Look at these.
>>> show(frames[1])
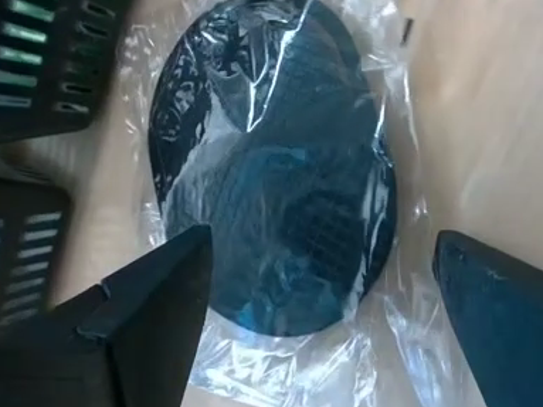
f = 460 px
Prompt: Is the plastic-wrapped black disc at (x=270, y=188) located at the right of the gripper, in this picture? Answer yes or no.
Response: no

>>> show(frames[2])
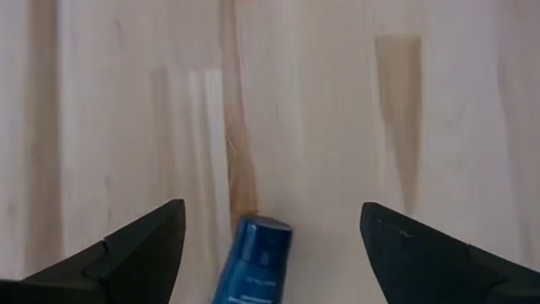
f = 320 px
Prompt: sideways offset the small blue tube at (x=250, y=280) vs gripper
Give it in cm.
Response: left: 0.7 cm

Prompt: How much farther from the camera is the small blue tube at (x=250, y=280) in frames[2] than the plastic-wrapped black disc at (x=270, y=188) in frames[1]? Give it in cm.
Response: 4.3 cm

